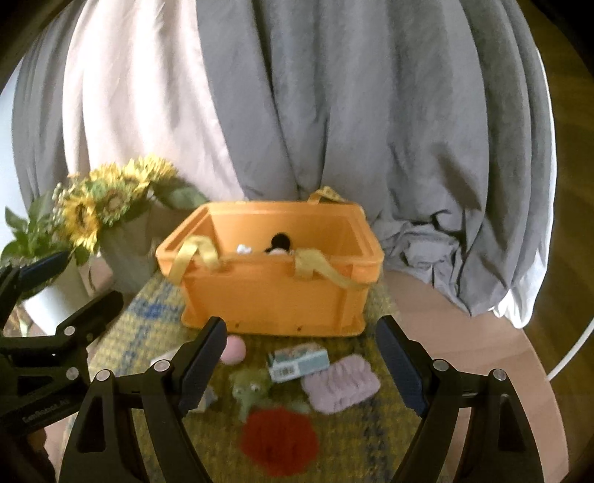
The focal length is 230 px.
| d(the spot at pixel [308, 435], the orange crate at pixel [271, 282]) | 18.1 cm |
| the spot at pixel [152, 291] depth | 38.2 cm |
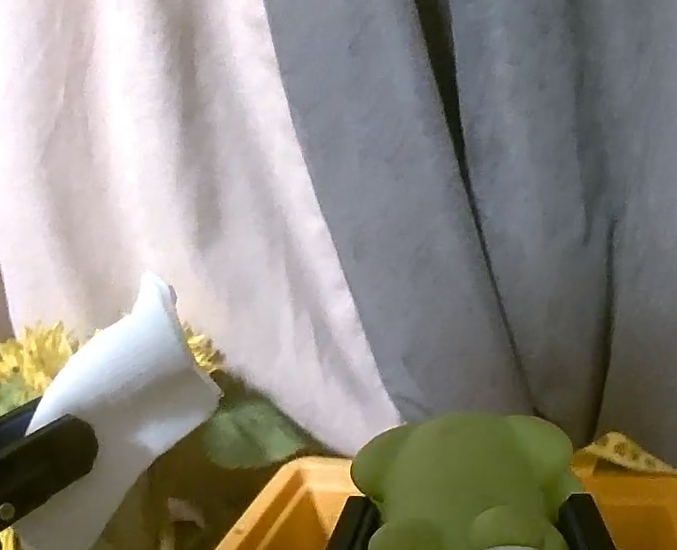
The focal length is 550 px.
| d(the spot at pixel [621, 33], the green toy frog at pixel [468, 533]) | 30.5 cm |
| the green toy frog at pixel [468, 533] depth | 7.9 cm |
